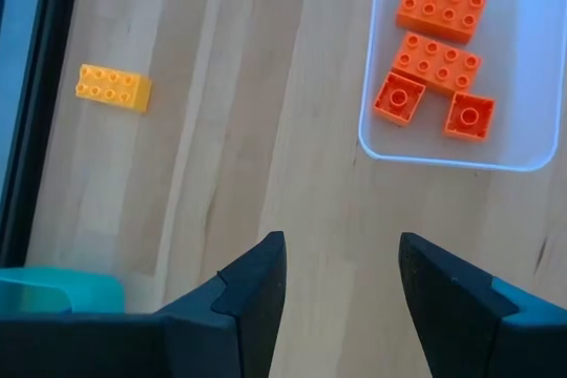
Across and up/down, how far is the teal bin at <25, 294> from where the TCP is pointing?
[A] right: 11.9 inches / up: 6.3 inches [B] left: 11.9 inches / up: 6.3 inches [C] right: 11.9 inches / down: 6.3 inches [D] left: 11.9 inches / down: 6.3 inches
D
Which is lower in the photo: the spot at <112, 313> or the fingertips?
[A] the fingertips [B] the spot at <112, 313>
B
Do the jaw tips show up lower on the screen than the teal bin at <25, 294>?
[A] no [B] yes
A
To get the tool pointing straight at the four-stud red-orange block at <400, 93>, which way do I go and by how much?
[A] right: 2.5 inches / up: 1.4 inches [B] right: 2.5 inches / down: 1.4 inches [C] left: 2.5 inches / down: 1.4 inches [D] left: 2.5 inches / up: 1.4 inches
A
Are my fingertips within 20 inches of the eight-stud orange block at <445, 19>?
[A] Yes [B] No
A
